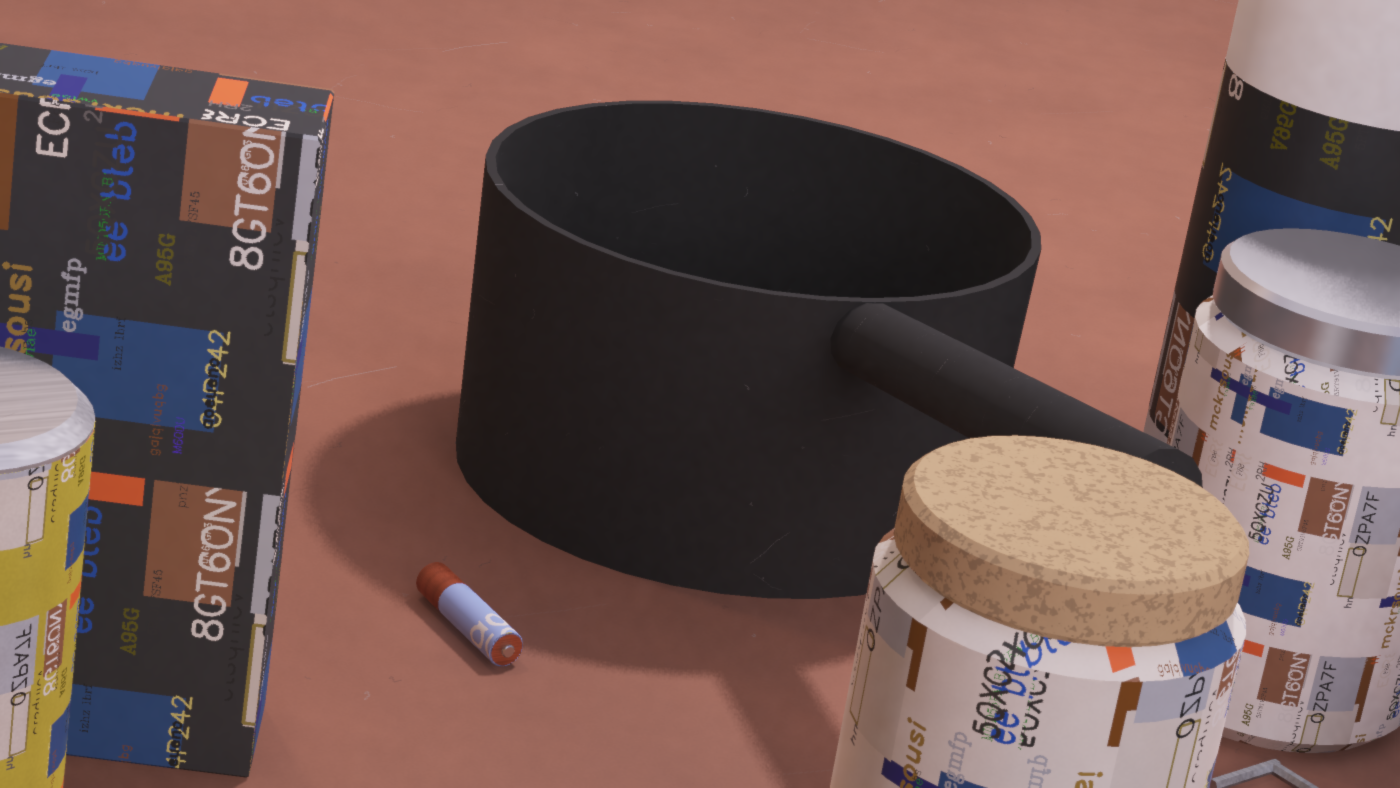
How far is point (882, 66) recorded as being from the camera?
1.480 m

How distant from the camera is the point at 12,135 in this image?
75.4cm

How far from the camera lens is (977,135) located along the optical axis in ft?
4.612

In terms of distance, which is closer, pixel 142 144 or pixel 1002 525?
pixel 1002 525

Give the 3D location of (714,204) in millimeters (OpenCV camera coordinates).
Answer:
(5, -62, 1083)

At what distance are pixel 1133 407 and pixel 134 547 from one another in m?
0.452

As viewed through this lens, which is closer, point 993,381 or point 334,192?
point 993,381

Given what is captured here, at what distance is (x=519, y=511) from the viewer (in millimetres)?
976

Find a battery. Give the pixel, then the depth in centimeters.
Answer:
(469, 614), 90.1 centimeters

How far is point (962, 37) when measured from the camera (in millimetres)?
1544

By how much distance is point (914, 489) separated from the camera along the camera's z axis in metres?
0.683

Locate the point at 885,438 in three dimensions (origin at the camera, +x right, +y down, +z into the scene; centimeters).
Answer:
(5.3, 1.3, 94.8)

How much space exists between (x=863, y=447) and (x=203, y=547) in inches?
8.91

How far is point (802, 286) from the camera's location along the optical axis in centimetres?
109.0

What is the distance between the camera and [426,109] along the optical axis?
132.6cm

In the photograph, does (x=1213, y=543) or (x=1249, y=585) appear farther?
(x=1249, y=585)

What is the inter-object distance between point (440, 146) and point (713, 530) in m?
0.379

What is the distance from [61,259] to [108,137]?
0.032 m
